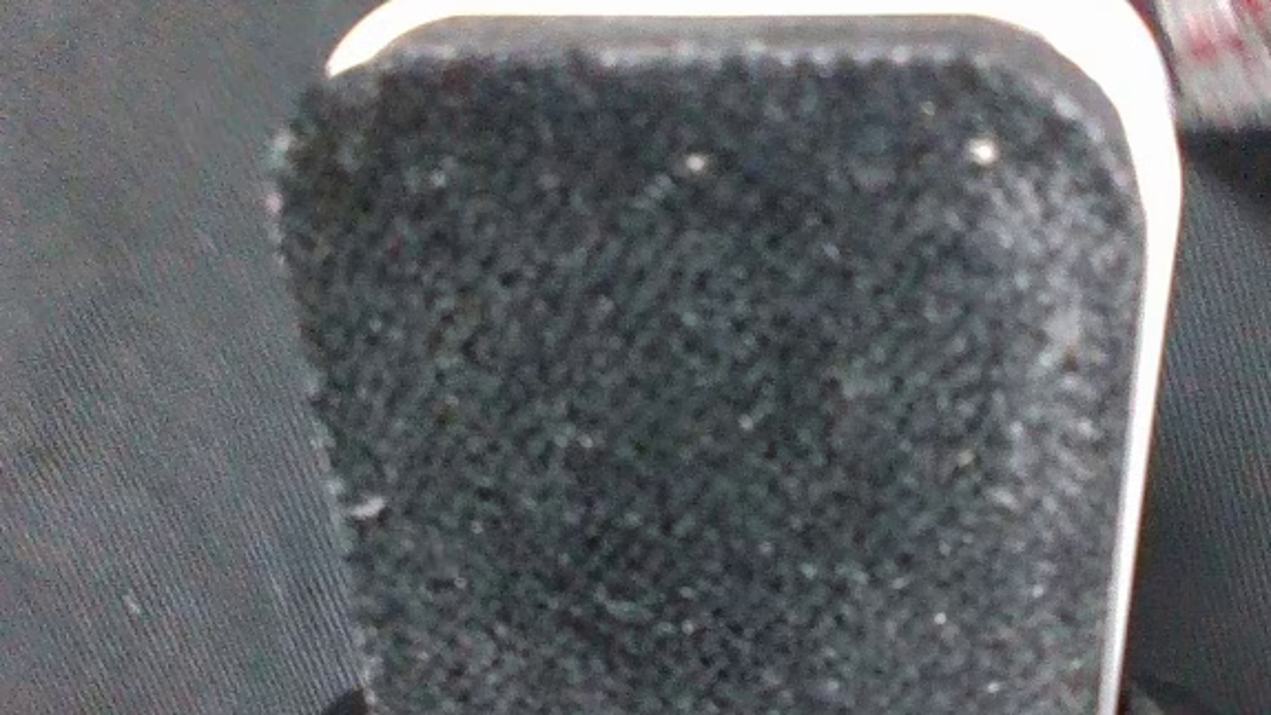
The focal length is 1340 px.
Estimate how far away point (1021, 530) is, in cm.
8.3
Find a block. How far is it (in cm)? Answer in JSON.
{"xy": [729, 505], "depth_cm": 8.4}
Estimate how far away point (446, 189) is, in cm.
7.8
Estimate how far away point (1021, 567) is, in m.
0.084
